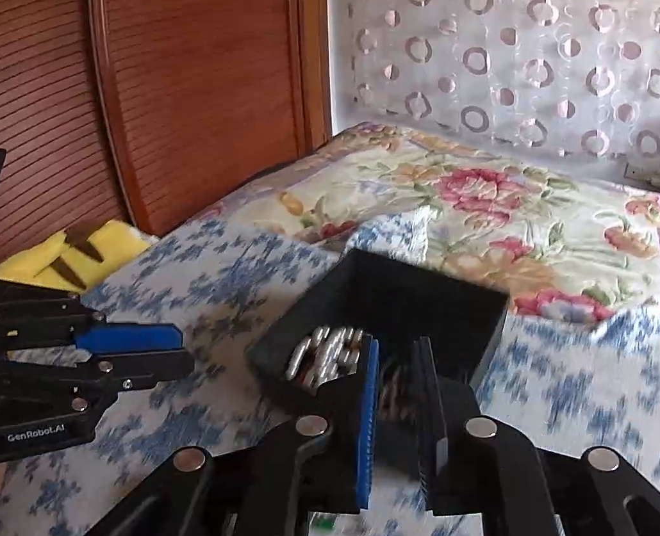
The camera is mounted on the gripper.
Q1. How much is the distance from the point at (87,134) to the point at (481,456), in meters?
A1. Around 0.998 m.

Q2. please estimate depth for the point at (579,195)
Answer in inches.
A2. Roughly 40.0 in.

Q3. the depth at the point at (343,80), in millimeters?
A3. I'd estimate 2212 mm.

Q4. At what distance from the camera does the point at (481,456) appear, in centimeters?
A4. That's 7.0 cm.

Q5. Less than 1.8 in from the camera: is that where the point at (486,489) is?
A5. No.

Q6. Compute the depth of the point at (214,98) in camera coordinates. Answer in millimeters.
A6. Depth: 1034 mm.

